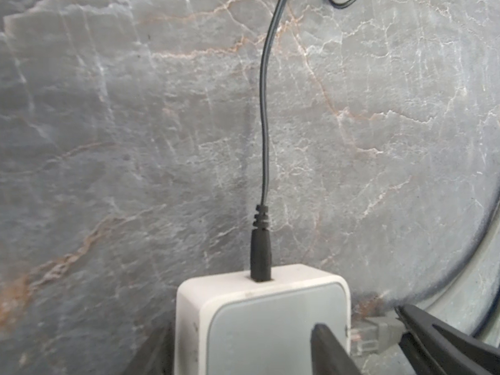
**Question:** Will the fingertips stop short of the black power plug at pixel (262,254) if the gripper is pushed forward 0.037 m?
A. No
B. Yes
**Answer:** A.

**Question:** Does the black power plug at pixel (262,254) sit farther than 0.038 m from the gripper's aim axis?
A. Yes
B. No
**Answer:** B.

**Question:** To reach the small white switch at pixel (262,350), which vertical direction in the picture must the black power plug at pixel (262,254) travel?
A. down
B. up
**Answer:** A.

